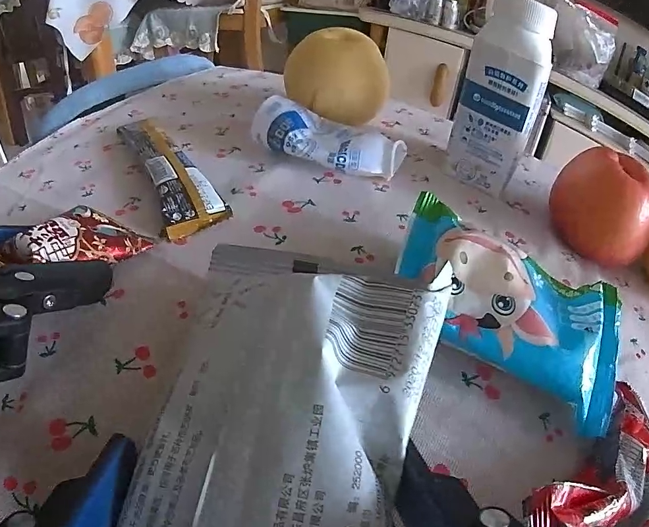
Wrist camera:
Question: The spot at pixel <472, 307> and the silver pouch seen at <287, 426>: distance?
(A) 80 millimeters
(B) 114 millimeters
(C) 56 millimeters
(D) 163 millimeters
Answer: A

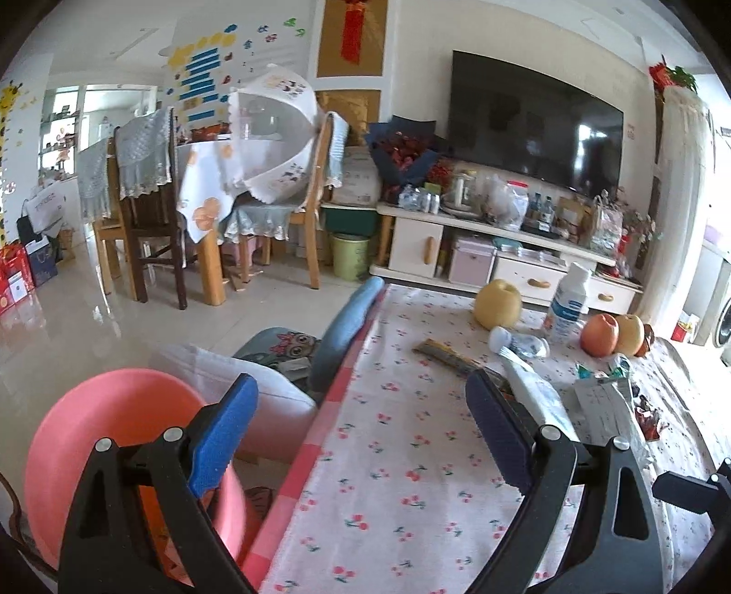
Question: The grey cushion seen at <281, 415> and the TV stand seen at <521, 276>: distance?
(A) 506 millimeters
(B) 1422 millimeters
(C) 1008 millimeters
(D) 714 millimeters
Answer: B

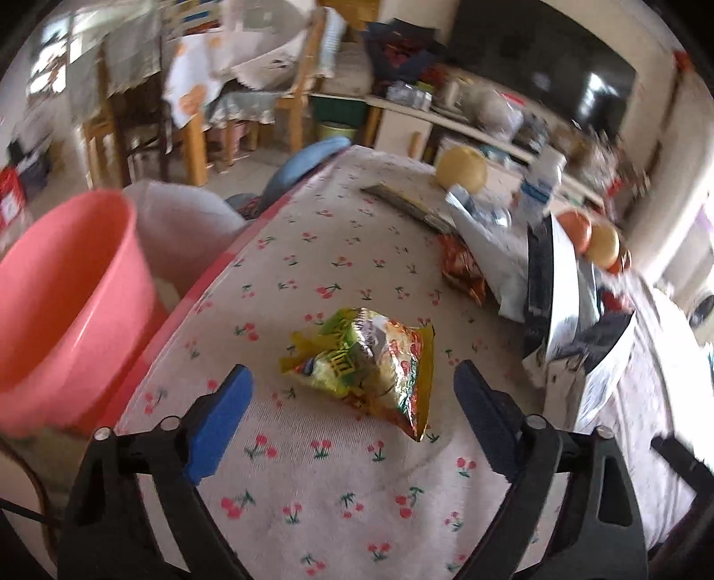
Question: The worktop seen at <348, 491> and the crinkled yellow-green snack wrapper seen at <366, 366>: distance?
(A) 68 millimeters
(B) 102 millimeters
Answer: A

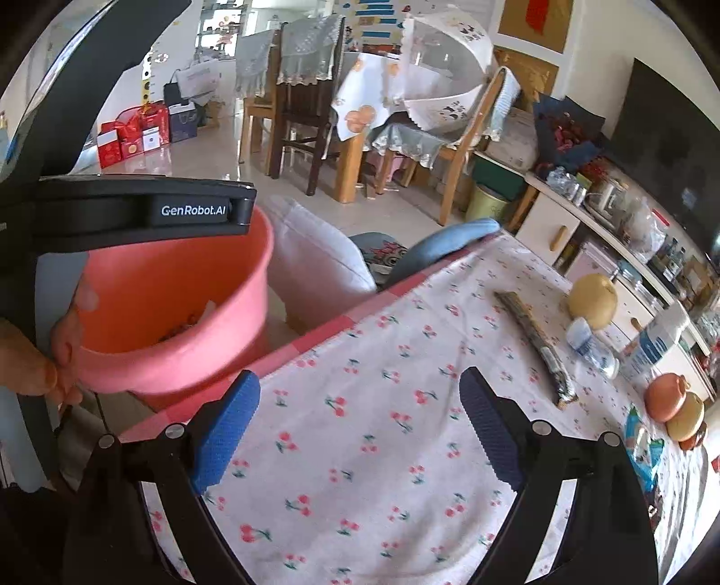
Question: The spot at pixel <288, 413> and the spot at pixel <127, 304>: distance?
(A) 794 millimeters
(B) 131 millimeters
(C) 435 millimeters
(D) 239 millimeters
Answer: D

